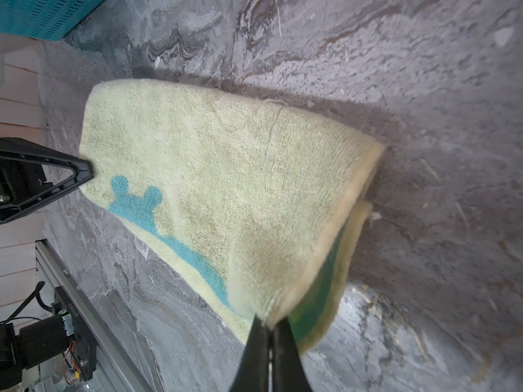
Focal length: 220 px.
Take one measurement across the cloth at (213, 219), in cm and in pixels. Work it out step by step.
Real size ≈ 14.0 cm
Edges: (197, 292), (242, 96)
Apparent size = √((242 − 197)² + (292 − 96)²) = 201 px
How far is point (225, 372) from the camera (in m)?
0.18
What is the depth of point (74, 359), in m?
0.37
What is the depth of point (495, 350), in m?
0.09
